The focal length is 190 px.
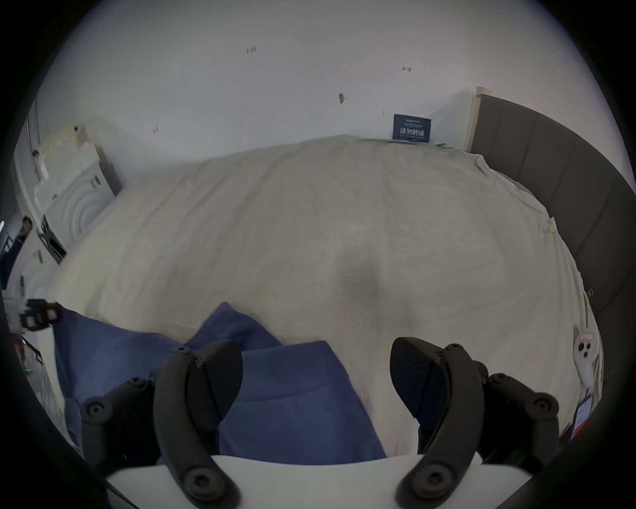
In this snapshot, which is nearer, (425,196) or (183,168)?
(425,196)

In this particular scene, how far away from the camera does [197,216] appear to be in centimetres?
35.9

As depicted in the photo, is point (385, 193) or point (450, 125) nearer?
point (385, 193)

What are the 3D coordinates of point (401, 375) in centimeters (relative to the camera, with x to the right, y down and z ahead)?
(4.7, 6.9, 8.7)

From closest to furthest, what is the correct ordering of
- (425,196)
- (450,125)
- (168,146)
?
(425,196)
(450,125)
(168,146)

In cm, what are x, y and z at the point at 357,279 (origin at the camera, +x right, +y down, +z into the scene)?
(4.8, 3.0, 22.6)

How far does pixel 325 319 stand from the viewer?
198 millimetres

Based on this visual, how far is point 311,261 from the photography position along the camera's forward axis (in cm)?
25.0

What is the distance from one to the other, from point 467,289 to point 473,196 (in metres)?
0.274

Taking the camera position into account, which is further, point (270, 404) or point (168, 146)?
point (168, 146)

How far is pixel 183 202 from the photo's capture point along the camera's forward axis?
0.424 metres

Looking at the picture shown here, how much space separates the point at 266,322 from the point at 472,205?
1.436ft

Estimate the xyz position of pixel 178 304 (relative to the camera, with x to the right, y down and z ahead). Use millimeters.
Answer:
(-204, 71, 218)

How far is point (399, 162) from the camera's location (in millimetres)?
456

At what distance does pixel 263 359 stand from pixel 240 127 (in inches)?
35.43

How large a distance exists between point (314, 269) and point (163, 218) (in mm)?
445

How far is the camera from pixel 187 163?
0.784 metres

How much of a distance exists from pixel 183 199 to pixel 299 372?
1.768ft

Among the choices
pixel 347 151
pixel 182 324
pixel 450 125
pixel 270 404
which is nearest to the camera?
pixel 270 404

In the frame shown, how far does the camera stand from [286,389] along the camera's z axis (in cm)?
14.2

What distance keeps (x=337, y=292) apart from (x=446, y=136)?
918 millimetres

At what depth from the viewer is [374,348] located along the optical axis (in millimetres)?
171

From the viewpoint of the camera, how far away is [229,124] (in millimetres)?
659
